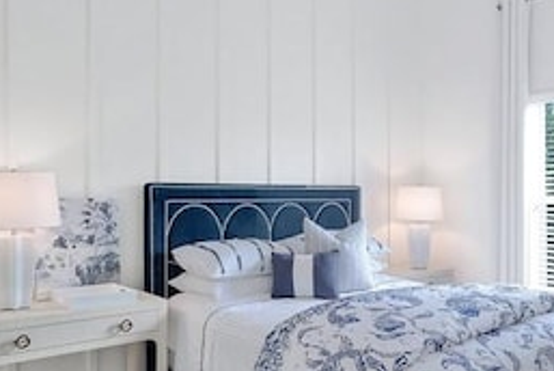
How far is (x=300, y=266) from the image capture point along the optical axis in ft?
10.5

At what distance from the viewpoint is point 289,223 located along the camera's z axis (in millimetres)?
3972

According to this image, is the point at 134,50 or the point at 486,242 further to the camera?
the point at 486,242

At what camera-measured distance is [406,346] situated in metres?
1.96

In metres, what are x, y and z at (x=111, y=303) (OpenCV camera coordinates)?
(-0.75, 0.56, 3.00)

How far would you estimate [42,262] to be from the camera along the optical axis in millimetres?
3196

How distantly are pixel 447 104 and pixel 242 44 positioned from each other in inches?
67.6

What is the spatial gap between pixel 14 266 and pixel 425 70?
3290 millimetres

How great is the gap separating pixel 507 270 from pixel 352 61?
188cm

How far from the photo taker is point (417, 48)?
4812mm

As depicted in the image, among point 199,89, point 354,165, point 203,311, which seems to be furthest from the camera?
point 354,165

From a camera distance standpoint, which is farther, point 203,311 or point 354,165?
point 354,165

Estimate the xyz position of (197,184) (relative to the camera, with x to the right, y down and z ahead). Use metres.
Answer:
(-0.43, 0.00, 3.64)

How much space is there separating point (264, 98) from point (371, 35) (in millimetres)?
1124

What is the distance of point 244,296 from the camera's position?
3255mm

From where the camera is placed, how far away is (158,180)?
355cm

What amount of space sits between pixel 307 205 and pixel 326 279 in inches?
38.0

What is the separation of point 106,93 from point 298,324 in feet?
5.67

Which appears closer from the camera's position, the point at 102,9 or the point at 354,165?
the point at 102,9

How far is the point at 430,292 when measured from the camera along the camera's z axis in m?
2.56

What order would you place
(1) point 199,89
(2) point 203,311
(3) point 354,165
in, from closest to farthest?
1. (2) point 203,311
2. (1) point 199,89
3. (3) point 354,165

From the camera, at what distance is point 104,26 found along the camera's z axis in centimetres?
339

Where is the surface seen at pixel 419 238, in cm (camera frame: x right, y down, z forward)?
(106, 39, 427)
